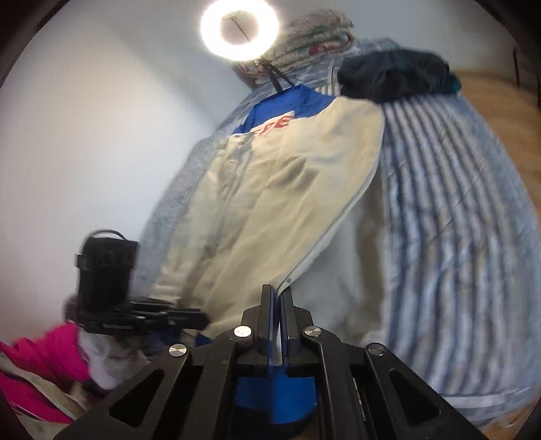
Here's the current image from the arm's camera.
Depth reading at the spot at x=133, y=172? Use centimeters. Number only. 66.9
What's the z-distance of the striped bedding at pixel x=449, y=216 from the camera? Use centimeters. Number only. 18.1
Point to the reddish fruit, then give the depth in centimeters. No reddish fruit in this image
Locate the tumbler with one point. Not in this picture
